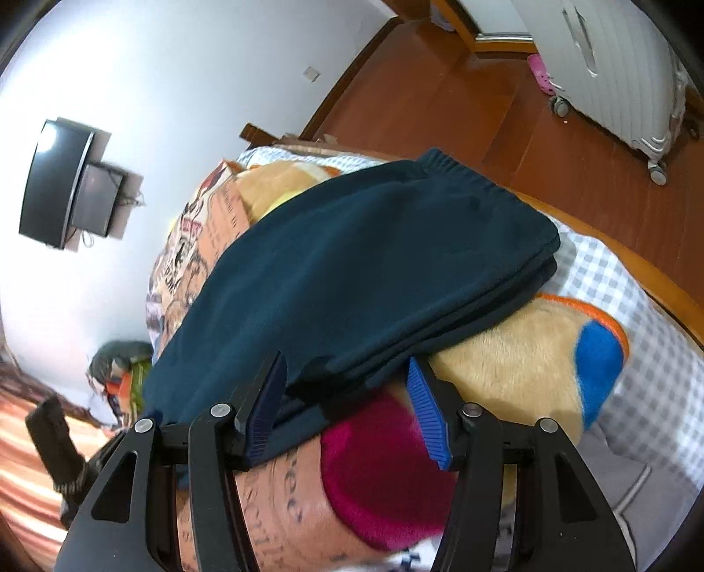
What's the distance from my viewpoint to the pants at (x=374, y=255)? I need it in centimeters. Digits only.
14.4
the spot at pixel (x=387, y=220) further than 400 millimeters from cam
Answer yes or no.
No
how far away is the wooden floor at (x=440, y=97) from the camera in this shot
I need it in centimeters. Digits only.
82.6
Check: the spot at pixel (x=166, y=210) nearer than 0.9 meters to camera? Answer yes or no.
No
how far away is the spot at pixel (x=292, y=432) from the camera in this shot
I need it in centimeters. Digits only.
11.5
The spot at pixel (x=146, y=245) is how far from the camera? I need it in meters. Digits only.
1.361
